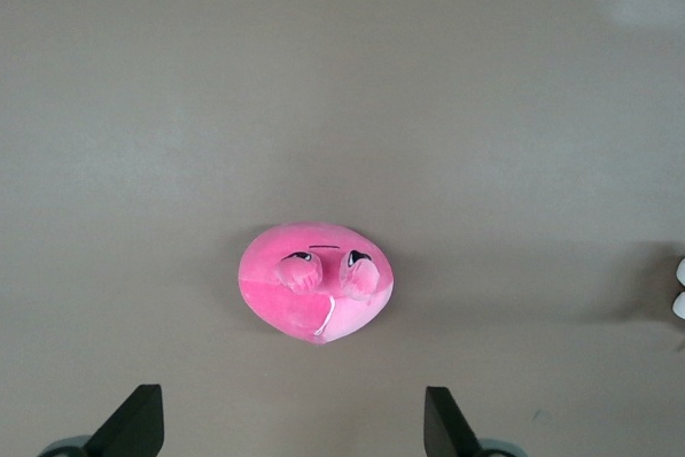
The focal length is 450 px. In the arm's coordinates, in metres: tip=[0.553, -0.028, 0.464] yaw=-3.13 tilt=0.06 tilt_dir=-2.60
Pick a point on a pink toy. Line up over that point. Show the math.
Pink toy: at (316, 284)
Where the gripper would land: (298, 286)
Gap right in the picture ≈ 0.019 m
Gap up in the picture ≈ 0.002 m
Picture right, in the arm's axes = (cos(yaw), sin(yaw)) = (cos(-3.13), sin(-3.13)) = (-1.000, -0.012)
Picture up, in the arm's axes = (-sin(yaw), cos(yaw)) = (0.012, -1.000)
Move = gap right × picture right + gap up × picture up = 0.019 × (-1.000, -0.012) + 0.002 × (0.012, -1.000) = (-0.019, -0.002) m
Goal = tip + move = (0.553, -0.028) + (-0.019, -0.002) = (0.534, -0.030) m
Distance to move = √((-0.019)² + (-0.002)²) = 0.019 m
Lined up already (within 0.02 m)? 0.019 < 0.02, so yes
